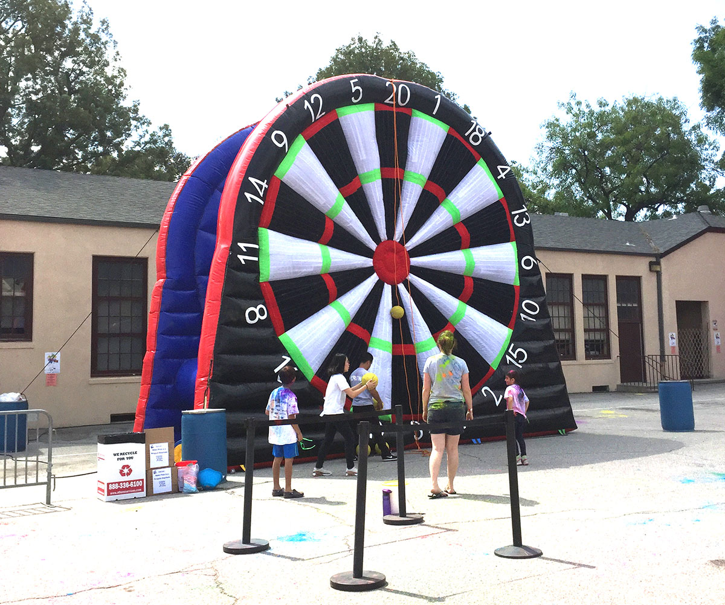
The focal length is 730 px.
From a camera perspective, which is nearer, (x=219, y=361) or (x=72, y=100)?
(x=219, y=361)

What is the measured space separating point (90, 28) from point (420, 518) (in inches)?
1272

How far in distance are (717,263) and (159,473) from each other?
22770 mm

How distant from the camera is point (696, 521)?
5.99 m

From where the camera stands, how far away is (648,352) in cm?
2375

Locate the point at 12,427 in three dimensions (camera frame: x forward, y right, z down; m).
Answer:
(12.02, -5.74, 2.05)

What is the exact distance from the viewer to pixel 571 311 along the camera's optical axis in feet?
74.2

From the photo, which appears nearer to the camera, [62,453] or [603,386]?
[62,453]

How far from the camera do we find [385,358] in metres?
10.9

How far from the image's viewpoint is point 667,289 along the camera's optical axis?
24297 mm

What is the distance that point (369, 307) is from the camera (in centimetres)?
1093

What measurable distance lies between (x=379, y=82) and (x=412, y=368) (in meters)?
4.48

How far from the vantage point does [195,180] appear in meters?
11.5

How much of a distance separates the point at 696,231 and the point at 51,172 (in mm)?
20275

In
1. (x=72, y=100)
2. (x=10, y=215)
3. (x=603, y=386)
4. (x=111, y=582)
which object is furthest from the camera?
(x=72, y=100)

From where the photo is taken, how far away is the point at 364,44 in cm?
3362

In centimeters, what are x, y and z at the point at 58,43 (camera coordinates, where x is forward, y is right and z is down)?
(3141, -1303, -1112)

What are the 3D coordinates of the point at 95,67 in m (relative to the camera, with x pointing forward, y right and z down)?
(32.53, -11.84, -10.41)

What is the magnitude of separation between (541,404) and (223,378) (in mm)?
5533

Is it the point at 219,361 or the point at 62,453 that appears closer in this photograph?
the point at 219,361

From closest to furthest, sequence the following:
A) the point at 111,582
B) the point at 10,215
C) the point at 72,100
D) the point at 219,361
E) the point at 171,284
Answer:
the point at 111,582 → the point at 219,361 → the point at 171,284 → the point at 10,215 → the point at 72,100

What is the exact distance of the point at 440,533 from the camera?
19.4 ft

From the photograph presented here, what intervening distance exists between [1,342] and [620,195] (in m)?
35.0
